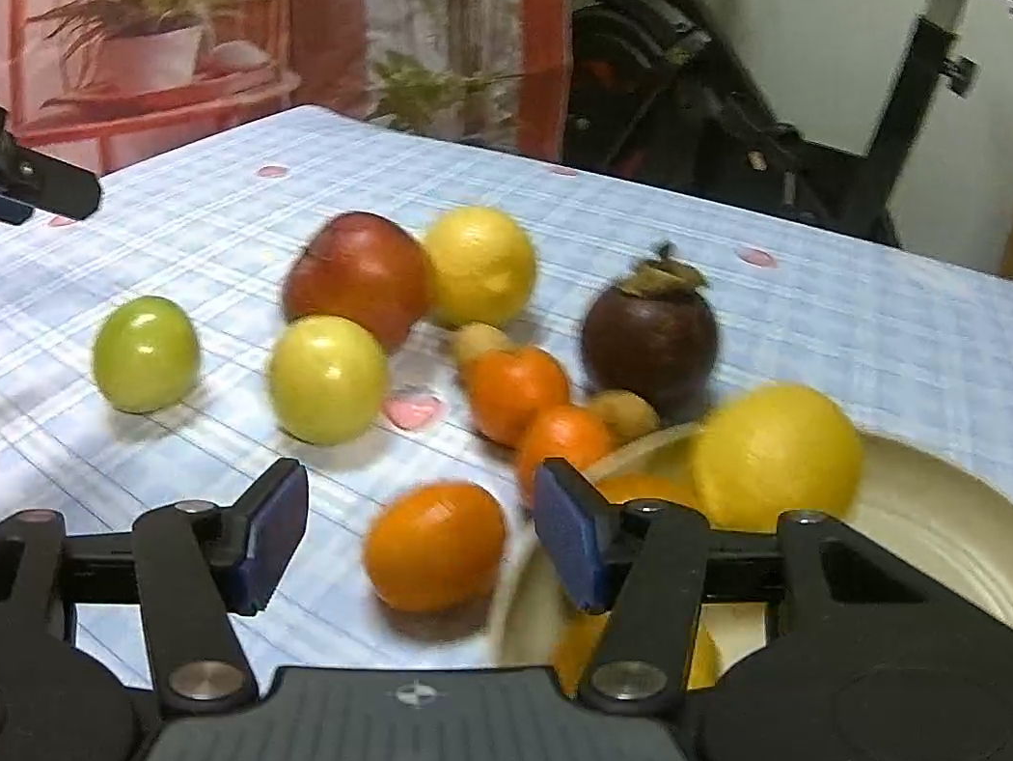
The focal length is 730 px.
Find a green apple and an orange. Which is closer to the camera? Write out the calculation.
Green apple: pixel (146, 353), depth ≈ 25.4 cm
Orange: pixel (436, 556), depth ≈ 17.8 cm
Depths: 17.8 < 25.4
Closer: orange
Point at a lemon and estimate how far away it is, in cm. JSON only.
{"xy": [774, 455], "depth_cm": 17.2}
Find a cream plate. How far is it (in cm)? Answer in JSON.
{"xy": [1000, 527], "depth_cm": 16.4}
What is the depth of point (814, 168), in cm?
90.4
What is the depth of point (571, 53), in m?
1.161
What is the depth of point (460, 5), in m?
1.039
